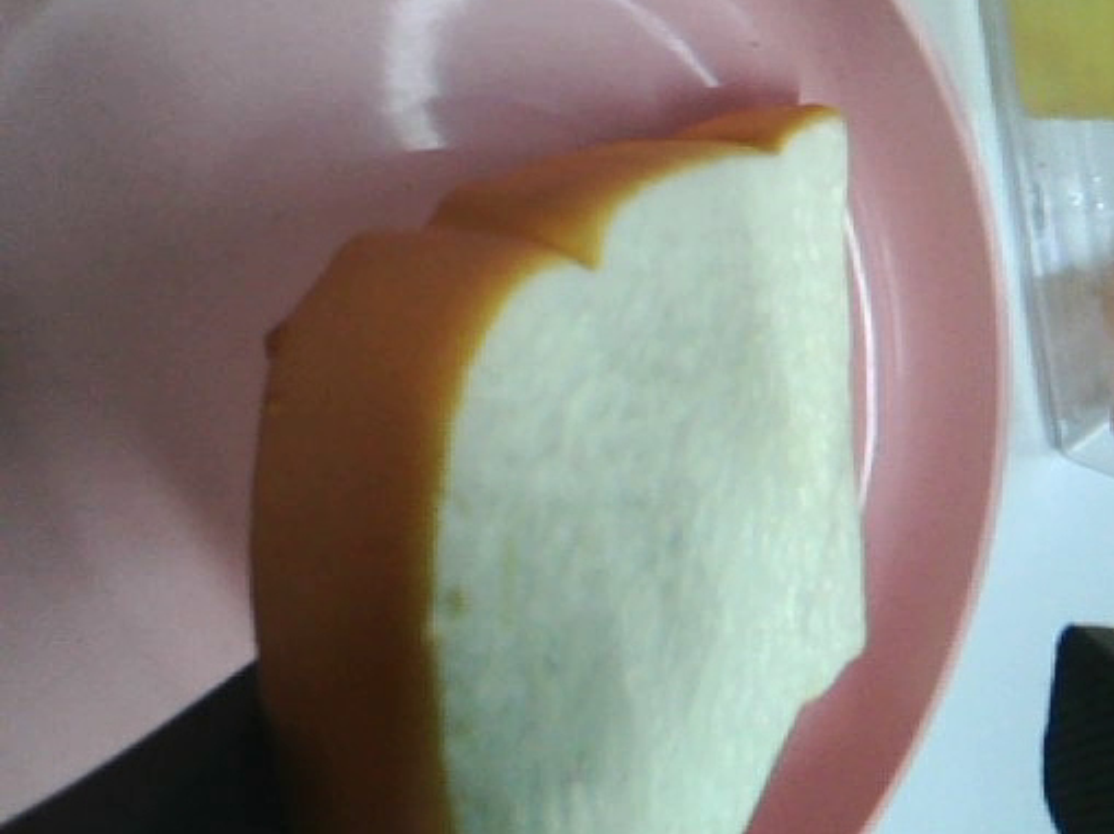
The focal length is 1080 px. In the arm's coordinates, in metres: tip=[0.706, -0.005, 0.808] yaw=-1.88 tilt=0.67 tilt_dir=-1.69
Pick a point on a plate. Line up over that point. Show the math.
Plate: pixel (222, 110)
Spot straight below the gripper: (415, 527)
Error right in the picture ≈ -0.025 m
Error up in the picture ≈ 0.064 m
Picture right, in the arm's axes = (cos(yaw), sin(yaw)) = (cos(-1.88), sin(-1.88)) = (-0.304, -0.953)
Picture up, in the arm's axes = (-sin(yaw), cos(yaw)) = (0.953, -0.304)
Move = error right × picture right + error up × picture up = -0.025 × (-0.304, -0.953) + 0.064 × (0.953, -0.304) = (0.069, 0.004) m
New position = tip + move = (0.706, -0.005) + (0.069, 0.004) = (0.775, -0.001) m
Distance to move = √(0.069² + 0.004²) = 0.069 m
Already lined up (within 0.02 m)? 0.069 ≥ 0.02, so no
